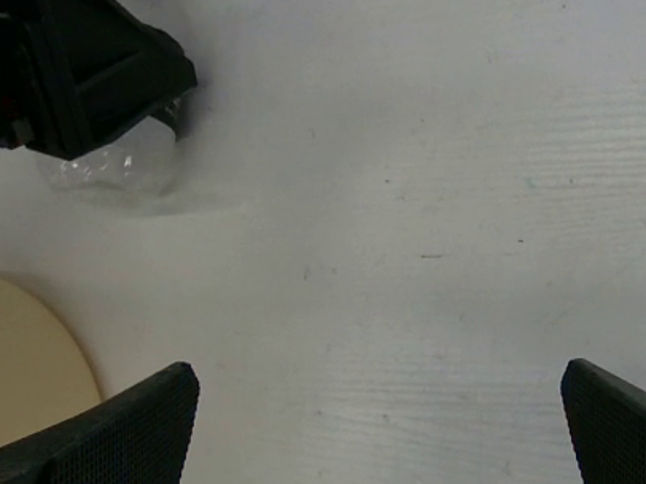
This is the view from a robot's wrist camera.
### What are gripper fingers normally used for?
They are used for grasping and holding objects so they can be picked up and moved.

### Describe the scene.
A camera looks down on a mostly empty, pale surface with small dark specks and scuffs. Dark gripper fingers show at the lower corners, and a rounded beige object sits at the left edge. At the upper left there is a black object with something clear and shiny beneath it.

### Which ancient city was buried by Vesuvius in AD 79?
Pompeii

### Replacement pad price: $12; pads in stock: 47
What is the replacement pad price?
$12

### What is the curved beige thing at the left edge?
It is a smooth, rounded beige object that is only partly in view, so I can't tell exactly what it is.

### Which is closer to the camera if you compare the spot at (455, 444) and the spot at (118, 171)?
The spot at (455, 444).

